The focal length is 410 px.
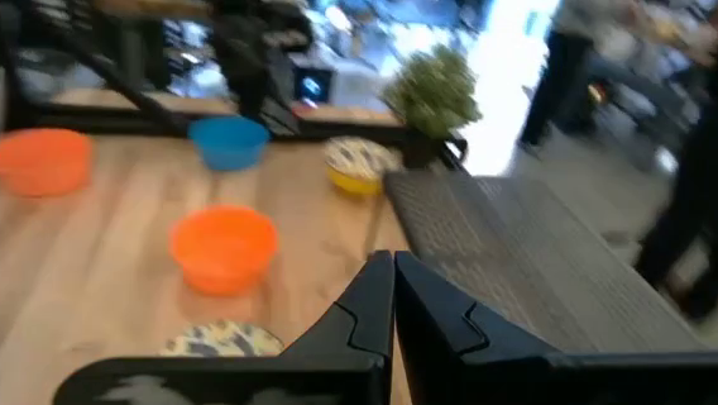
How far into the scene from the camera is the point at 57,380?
1.180ft

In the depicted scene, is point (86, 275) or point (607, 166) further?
point (607, 166)

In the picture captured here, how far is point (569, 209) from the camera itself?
46.6 cm

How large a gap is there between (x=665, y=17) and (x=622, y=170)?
1231mm

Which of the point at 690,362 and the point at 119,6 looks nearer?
the point at 690,362

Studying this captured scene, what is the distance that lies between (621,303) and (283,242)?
0.39 meters

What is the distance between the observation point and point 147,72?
5.260ft

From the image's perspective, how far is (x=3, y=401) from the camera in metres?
0.34

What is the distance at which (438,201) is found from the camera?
43.6 cm

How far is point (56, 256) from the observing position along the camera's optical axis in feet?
1.54

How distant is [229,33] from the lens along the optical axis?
510 mm

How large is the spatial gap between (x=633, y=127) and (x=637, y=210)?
1344mm

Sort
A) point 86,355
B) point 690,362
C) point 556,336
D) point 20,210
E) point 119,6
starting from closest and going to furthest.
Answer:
1. point 690,362
2. point 556,336
3. point 86,355
4. point 20,210
5. point 119,6

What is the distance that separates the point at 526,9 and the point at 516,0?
0.16 meters

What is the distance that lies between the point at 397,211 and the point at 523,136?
3.10 m

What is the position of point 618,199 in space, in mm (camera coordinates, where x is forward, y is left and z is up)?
(2731, -1749, 21)

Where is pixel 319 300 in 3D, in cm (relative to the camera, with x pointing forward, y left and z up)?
(47.9, 4.6, -11.4)

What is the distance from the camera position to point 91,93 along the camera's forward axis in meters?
0.80

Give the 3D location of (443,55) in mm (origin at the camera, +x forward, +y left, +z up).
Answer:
(652, -134, 234)

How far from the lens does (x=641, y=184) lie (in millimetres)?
2980

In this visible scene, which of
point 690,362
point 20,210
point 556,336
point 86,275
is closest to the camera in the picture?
point 690,362

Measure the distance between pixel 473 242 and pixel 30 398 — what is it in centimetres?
40.7

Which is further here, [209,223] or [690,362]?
[209,223]
